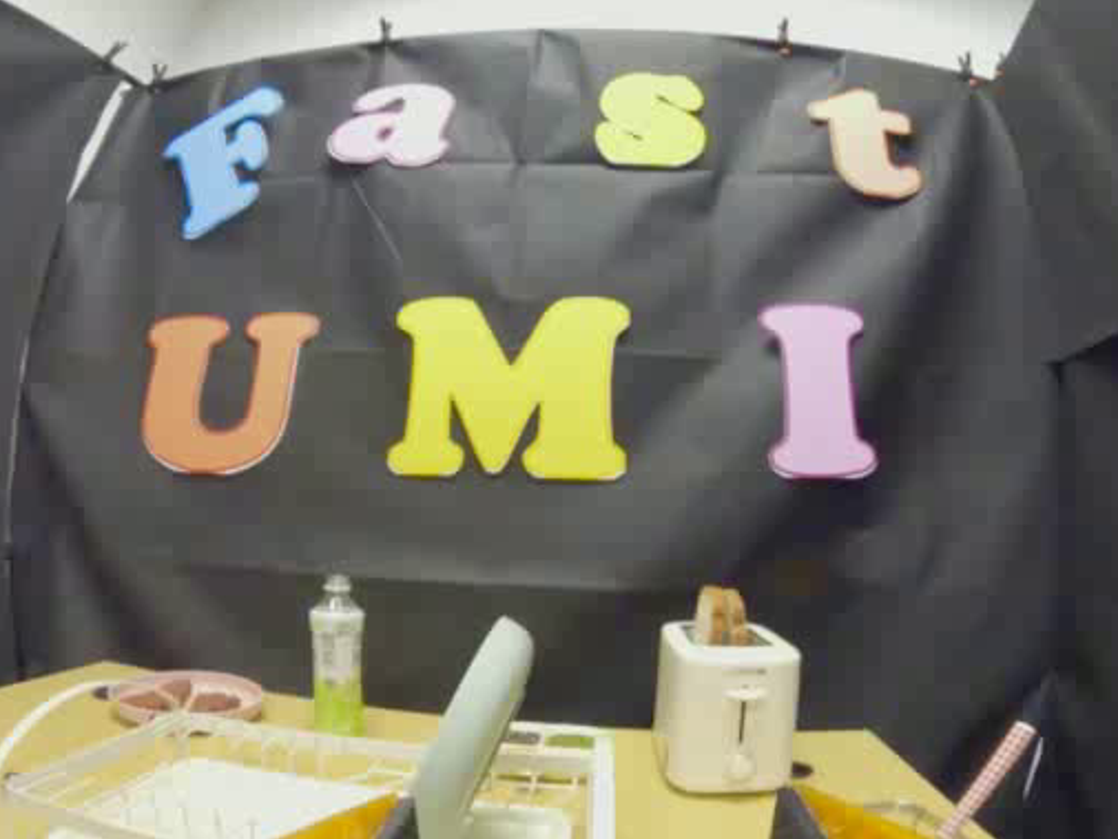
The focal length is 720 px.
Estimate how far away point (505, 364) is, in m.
1.01
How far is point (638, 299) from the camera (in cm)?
102.0
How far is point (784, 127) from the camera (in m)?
1.04
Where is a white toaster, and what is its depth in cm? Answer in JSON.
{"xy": [722, 724], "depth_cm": 63.7}
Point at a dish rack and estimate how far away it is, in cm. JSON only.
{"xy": [200, 786], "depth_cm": 49.9}
